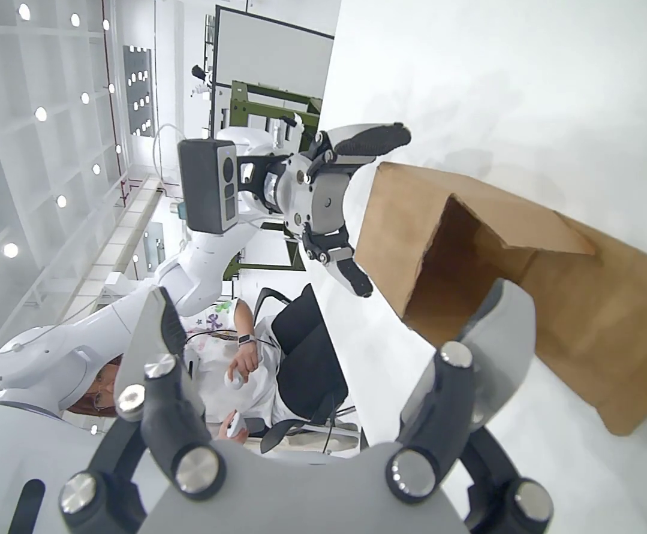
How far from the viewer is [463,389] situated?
0.228 feet

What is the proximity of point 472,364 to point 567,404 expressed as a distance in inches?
5.53

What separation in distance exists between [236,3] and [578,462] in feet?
17.882

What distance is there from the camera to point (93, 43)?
4406mm

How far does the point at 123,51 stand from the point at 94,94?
2.990 feet

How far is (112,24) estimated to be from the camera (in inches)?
173.53

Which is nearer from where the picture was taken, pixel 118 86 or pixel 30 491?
pixel 30 491

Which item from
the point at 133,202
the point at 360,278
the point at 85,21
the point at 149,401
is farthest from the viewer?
the point at 133,202

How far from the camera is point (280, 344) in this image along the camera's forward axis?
96.3 centimetres

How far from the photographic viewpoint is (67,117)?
168.01 inches

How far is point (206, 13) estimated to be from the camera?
4046 mm

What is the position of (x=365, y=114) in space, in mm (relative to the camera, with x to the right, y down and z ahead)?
(56, -209, 384)

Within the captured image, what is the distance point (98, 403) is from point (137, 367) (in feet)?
3.070

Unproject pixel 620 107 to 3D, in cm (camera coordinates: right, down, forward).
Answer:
(15.0, -8.1, 13.0)

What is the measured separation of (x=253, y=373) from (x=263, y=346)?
9.0 cm

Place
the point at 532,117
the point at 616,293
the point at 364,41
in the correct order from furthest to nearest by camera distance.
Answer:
the point at 364,41
the point at 532,117
the point at 616,293

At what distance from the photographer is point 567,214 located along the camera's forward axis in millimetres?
158

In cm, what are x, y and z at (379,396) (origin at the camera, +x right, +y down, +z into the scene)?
(7.2, 16.8, 36.8)

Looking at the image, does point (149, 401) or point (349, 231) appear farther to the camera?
point (349, 231)

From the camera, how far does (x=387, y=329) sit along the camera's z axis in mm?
351

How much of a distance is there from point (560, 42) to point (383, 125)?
11.4 cm

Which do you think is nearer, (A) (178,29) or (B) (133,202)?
(A) (178,29)

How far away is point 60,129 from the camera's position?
418.7cm
